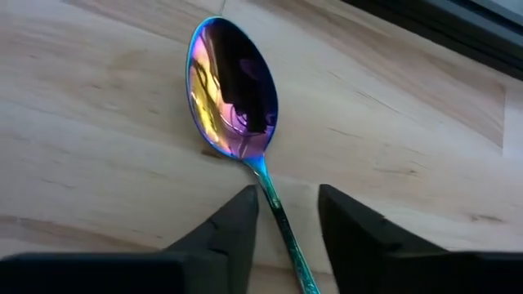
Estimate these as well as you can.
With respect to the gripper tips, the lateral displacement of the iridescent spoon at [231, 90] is 2 cm left.
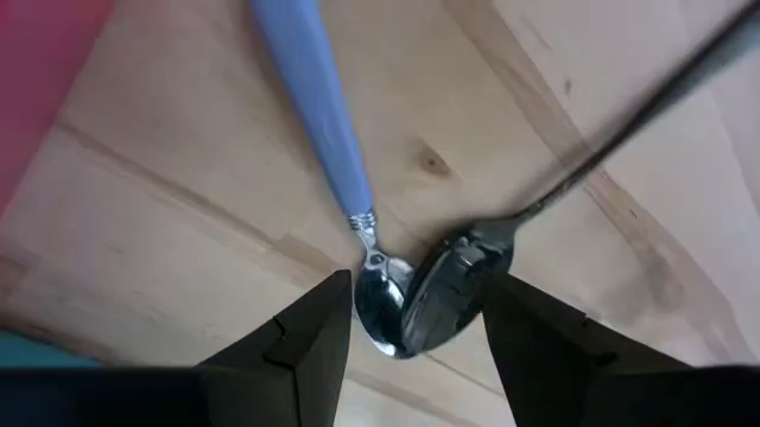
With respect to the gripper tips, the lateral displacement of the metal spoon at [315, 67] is 3 cm left.
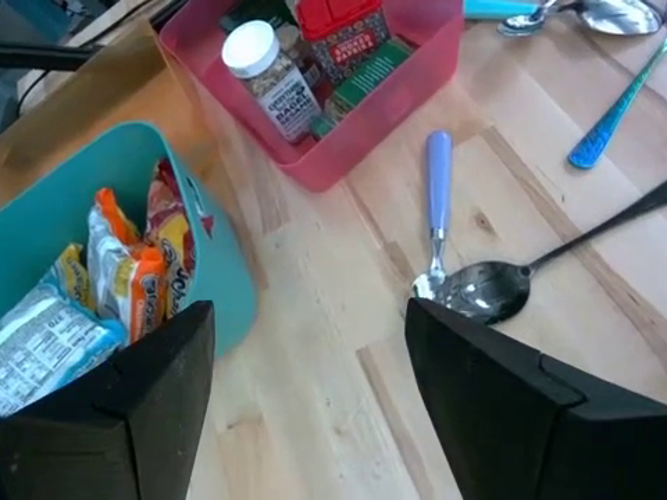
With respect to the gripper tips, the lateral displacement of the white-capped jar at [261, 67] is 2 cm left.
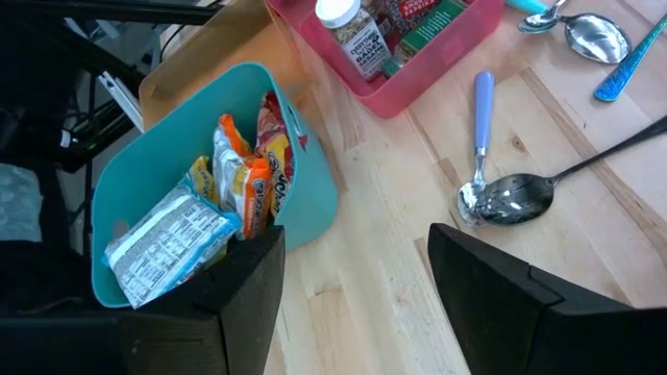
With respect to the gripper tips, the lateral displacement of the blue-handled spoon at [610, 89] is 23 cm right.
